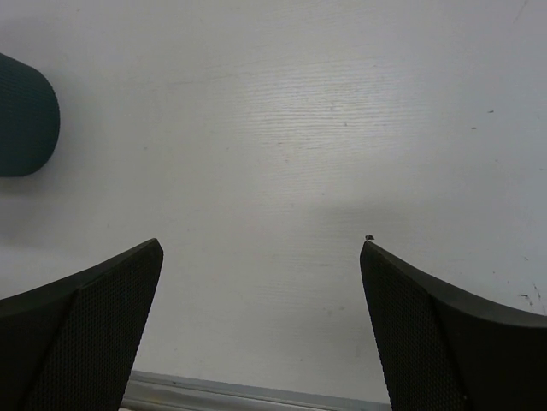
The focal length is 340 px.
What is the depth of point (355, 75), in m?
0.36
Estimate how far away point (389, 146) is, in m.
0.36
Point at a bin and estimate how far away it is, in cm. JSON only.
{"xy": [25, 116], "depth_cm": 41.9}
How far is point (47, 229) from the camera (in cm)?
48.9
